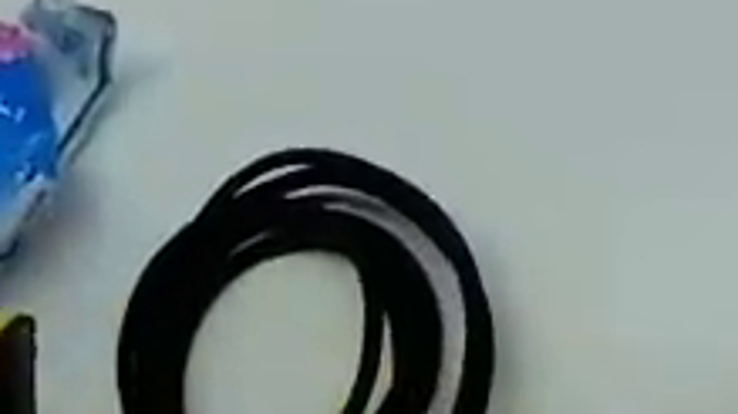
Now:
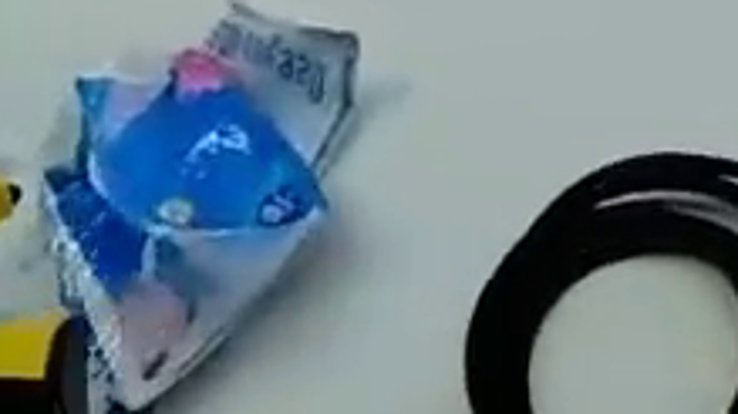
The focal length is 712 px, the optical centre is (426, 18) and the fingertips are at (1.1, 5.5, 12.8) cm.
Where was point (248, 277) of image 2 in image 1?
out of view
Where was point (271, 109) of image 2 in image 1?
[51, 81]
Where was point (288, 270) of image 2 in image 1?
[25, 231]
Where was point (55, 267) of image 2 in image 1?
out of view
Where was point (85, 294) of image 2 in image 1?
out of view
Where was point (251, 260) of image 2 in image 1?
out of view
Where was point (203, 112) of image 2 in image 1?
out of view
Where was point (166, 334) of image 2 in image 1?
out of view
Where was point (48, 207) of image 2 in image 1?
out of view
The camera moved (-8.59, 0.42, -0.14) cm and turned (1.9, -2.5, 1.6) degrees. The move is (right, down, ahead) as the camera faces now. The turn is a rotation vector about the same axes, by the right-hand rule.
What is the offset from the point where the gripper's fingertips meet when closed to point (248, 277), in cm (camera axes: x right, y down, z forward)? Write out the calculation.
In image 1: out of view, so can't triangulate
Depth by eye ≈ 21.1 cm
Right of the camera ≈ -5.7 cm
Down from the camera ≈ 8.3 cm
From the fingertips = (right, down, depth) − fingertips = (-5.7, 8.3, 21.1) − (1.1, 5.5, 12.8) = (-6.8, 2.8, 8.3) cm
Between the fingers? no
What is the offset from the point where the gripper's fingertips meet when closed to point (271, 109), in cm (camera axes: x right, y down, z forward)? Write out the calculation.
In image 1: (51, 81)
Lens distortion: too large to triangulate
Depth by eye ≈ 28.5 cm
Right of the camera = (x − centre x) × depth / focal length = (271 − 426) × 28.5 / 712 = -6.2 cm
Down from the camera = (y − centre y) × depth / focal length = (109 − 18) × 28.5 / 712 = 3.6 cm
From the fingertips = (right, down, depth) − fingertips = (-6.2, 3.6, 28.5) − (1.1, 5.5, 12.8) = (-7.3, -1.9, 15.7) cm
Between the fingers? no
